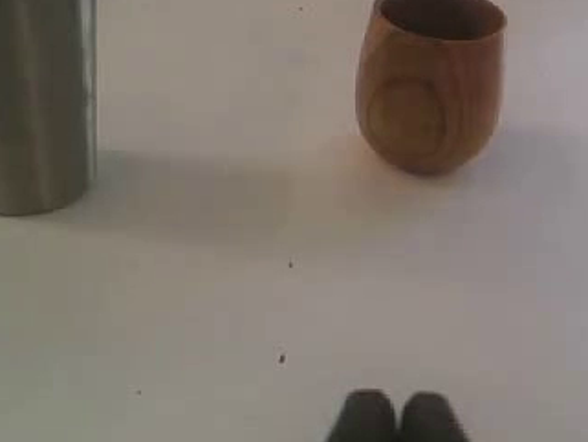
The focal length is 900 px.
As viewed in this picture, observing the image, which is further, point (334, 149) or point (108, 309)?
point (334, 149)

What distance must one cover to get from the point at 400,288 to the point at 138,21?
0.303 meters

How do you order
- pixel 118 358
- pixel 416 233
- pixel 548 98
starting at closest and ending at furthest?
pixel 118 358 < pixel 416 233 < pixel 548 98

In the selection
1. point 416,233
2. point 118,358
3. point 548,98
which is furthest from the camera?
point 548,98

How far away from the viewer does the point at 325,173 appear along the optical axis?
0.462 meters

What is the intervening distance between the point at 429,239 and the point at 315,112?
5.10 inches

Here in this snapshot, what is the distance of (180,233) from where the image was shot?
1.349 ft

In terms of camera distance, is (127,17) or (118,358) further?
(127,17)

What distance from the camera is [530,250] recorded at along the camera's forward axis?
1.361ft

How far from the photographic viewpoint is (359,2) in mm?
657

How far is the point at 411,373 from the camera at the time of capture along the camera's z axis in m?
0.344

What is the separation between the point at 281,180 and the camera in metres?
0.453

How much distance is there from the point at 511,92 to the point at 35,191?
0.966 ft

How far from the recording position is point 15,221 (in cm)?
41.4

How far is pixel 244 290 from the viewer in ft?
1.249

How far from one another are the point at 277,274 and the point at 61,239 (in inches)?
3.73

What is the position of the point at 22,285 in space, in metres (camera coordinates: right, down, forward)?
(-0.108, 0.026, 0.377)

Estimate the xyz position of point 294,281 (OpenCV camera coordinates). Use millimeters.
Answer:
(0, 26, 387)

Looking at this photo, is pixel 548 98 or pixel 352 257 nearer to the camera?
pixel 352 257

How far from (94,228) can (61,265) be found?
0.029m

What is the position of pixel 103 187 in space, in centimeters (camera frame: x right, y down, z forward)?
(-8.9, -1.5, 43.8)

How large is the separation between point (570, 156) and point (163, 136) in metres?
0.221

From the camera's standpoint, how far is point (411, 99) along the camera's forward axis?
0.423m
